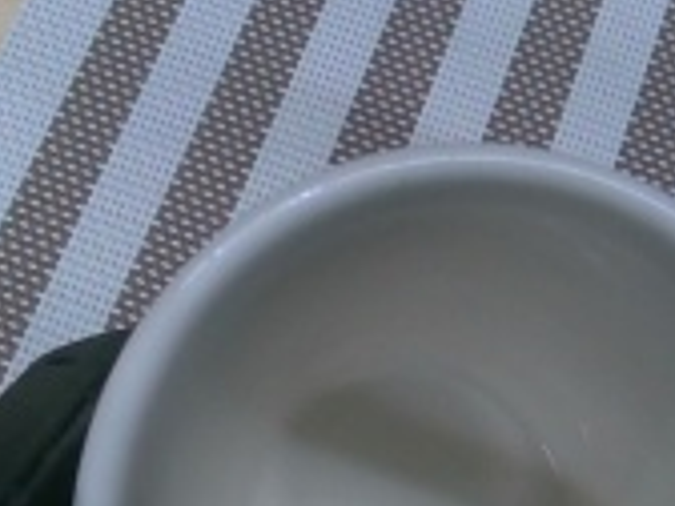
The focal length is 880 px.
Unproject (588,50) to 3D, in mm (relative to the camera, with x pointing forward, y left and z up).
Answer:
(155, -44, 35)

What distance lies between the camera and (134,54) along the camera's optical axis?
0.15 m

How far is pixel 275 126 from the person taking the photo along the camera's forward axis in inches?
5.93

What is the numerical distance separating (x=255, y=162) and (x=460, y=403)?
0.07 meters

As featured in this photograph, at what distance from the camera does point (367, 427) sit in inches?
3.75

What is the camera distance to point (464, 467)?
0.09 m

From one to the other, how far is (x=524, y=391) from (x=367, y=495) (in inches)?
0.82

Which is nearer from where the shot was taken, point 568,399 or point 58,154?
point 568,399

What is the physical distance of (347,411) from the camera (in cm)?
9.5

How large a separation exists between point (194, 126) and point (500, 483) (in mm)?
84

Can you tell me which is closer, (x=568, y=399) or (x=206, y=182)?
(x=568, y=399)

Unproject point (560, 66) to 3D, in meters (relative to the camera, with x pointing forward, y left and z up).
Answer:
(0.154, -0.039, 0.032)

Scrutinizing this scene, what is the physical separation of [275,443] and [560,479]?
0.03 m

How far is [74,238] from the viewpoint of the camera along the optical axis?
145mm

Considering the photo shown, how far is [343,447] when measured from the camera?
0.313 feet

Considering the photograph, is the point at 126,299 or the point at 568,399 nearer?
the point at 568,399

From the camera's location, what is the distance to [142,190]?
0.15 m

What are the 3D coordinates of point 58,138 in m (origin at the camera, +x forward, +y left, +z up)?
(0.150, 0.047, 0.019)

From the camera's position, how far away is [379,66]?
0.15 meters

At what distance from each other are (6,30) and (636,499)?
12.8cm
